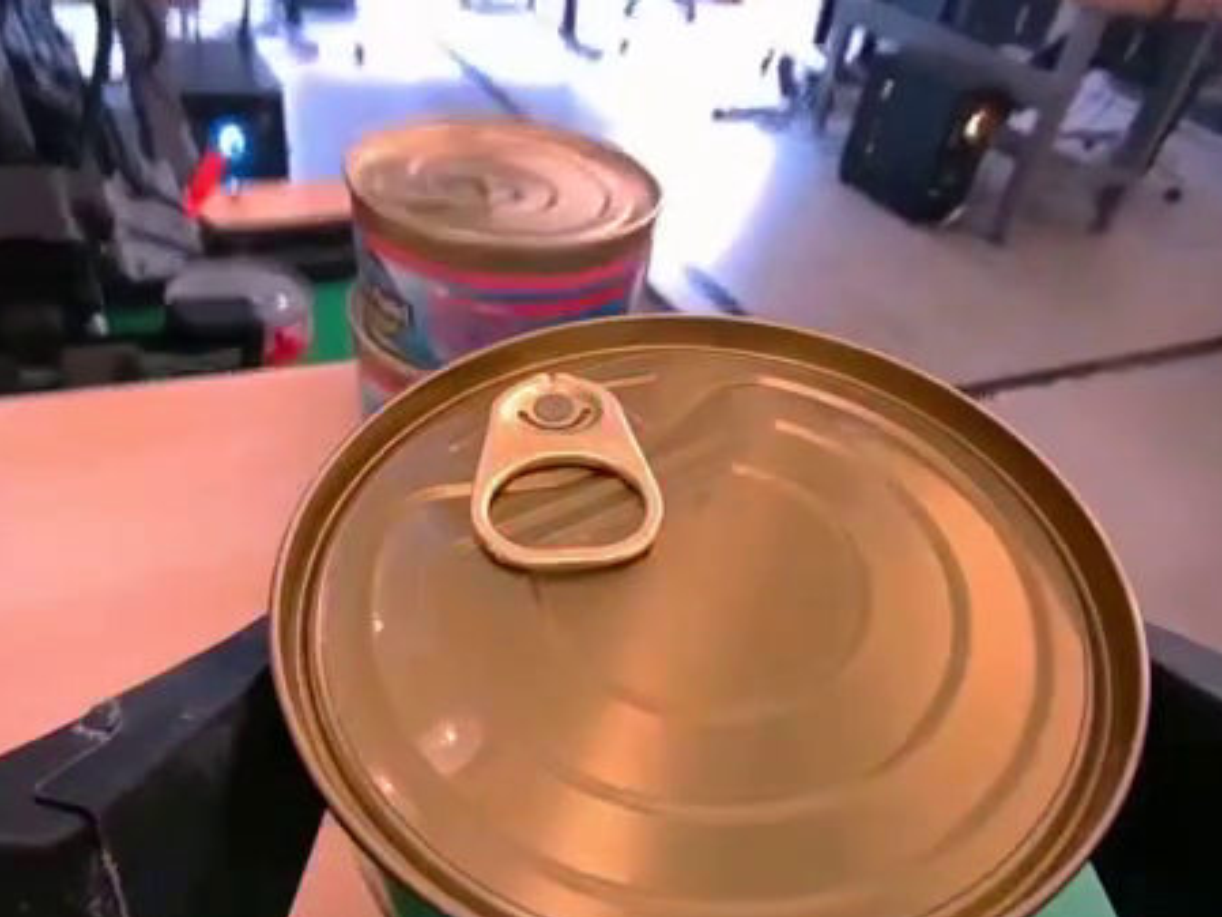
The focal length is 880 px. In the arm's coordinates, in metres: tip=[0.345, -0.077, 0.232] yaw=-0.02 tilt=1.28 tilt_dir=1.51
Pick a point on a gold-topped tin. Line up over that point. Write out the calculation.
Gold-topped tin: pixel (703, 640)
Spot straight below the gripper: (707, 642)
Offset right in the image: about -0.005 m
Offset up in the image: about -0.016 m
Image right, in the arm's axes = (cos(yaw), sin(yaw)) = (cos(-0.02), sin(-0.02)) = (1.000, -0.020)
Image up, in the arm's axes = (-sin(yaw), cos(yaw)) = (0.020, 1.000)
Move = offset right * image right + offset up * image up = -0.005 * (1.000, -0.020) + (-0.016) * (0.020, 1.000) = (-0.005, -0.016) m
New position = tip + move = (0.345, -0.077) + (-0.005, -0.016) = (0.340, -0.093) m
Distance to move = sqrt((-0.005)^2 + (-0.016)^2) = 0.017 m
Lined up before moving (within 0.02 m)? 0.017 < 0.02, so yes
